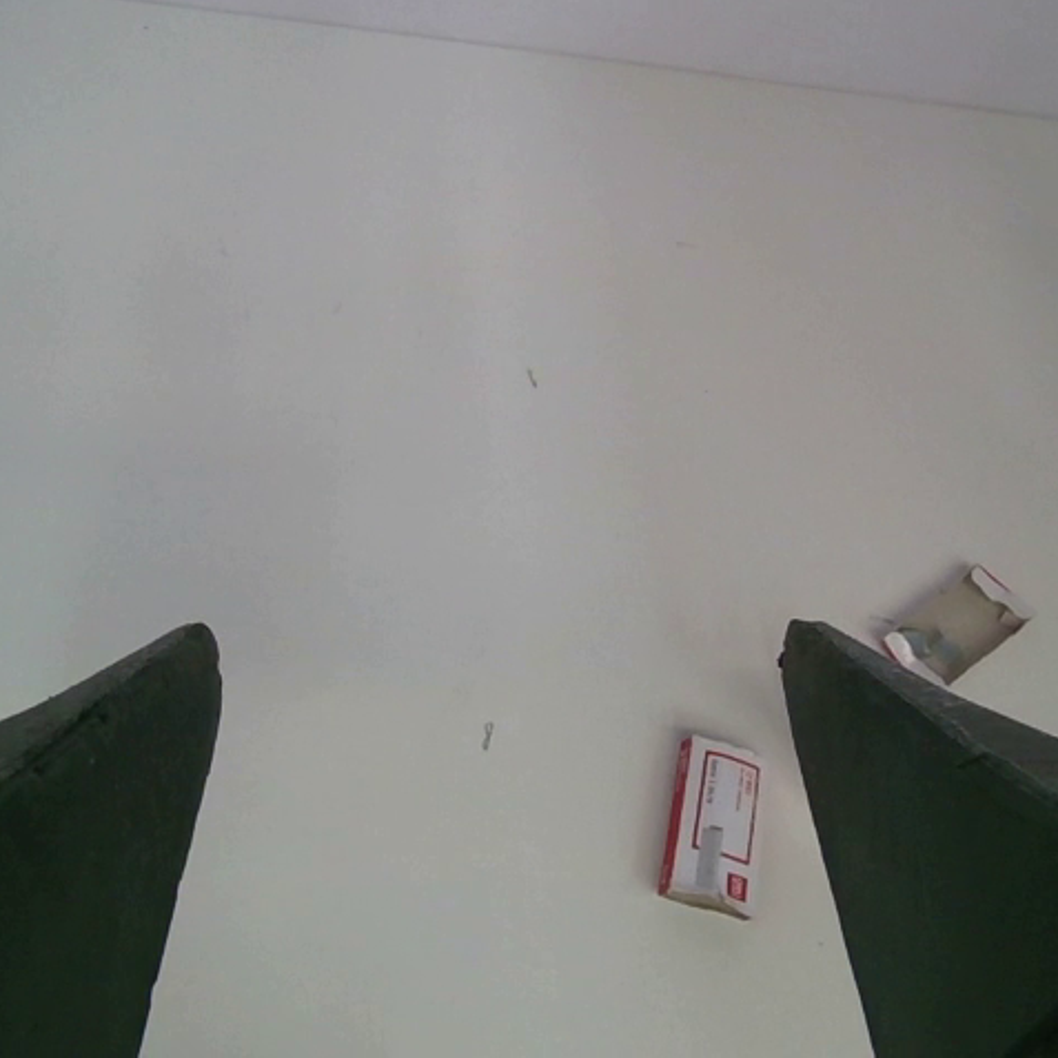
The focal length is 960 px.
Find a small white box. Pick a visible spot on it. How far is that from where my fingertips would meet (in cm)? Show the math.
Where the fingertips would meet: pixel (502, 645), depth ~ 14.9 cm
Small white box: pixel (706, 879), depth ~ 38.4 cm
Ahead = object depth - fingertip depth = 38.4 - 14.9 = 23.5 cm
Right of the fingertips ~ 7.9 cm
Down from the fingertips ~ 12.2 cm
Total distance = sqrt(ahead**2 + right**2 + down**2) = sqrt(23.5**2 + 7.9**2 + 12.2**2) = 27.6 cm
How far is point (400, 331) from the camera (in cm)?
51.8
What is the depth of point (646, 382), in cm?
52.9
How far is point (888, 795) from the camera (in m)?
0.11
